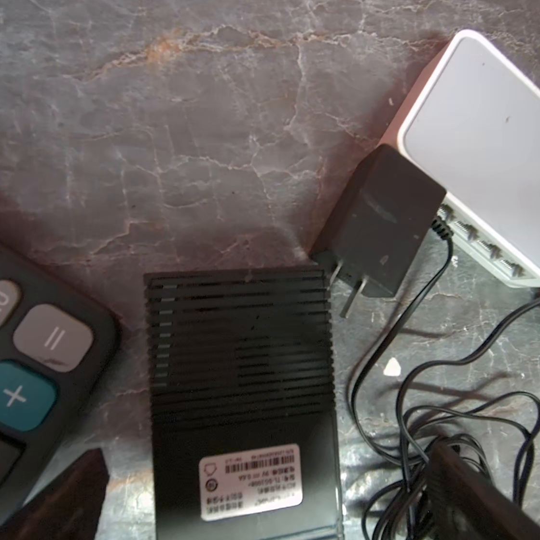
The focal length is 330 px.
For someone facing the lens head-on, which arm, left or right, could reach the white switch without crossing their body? Left
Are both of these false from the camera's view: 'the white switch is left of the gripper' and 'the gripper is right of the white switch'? Yes
